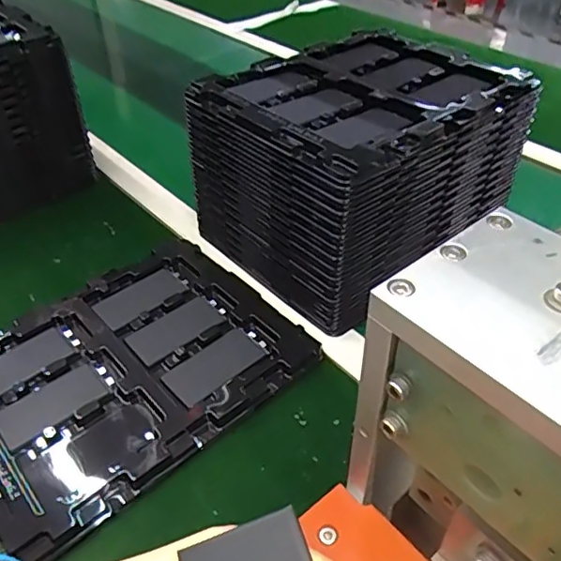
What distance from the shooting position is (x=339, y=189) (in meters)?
0.409

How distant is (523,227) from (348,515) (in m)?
0.159

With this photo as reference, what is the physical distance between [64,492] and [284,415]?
6.73 inches

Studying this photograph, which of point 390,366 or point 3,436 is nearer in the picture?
point 390,366

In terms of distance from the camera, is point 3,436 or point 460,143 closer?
point 3,436

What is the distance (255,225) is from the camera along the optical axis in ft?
1.677

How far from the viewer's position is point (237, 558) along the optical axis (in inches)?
7.58

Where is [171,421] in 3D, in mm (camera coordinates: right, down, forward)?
(-84, 109, 426)

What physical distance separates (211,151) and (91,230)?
0.668ft

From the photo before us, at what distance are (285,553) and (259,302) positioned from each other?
33.3cm

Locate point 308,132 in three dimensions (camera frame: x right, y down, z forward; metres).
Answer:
(0.022, -0.117, 0.439)

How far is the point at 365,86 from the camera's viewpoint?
506 millimetres

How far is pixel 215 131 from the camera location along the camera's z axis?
0.498 meters

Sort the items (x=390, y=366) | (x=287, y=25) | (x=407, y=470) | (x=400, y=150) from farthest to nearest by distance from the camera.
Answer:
(x=287, y=25), (x=400, y=150), (x=407, y=470), (x=390, y=366)

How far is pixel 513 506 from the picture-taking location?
19.2 centimetres

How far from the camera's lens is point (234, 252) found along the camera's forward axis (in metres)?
0.577

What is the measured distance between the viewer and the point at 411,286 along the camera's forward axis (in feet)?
0.645

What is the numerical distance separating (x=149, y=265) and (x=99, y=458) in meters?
0.209

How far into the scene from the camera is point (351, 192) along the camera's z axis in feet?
1.338

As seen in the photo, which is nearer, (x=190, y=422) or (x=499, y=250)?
(x=499, y=250)

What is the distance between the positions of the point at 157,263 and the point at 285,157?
19.9 centimetres

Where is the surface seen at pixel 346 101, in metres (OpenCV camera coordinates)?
(0.058, -0.158, 0.487)

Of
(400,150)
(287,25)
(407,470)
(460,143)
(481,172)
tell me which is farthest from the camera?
(287,25)
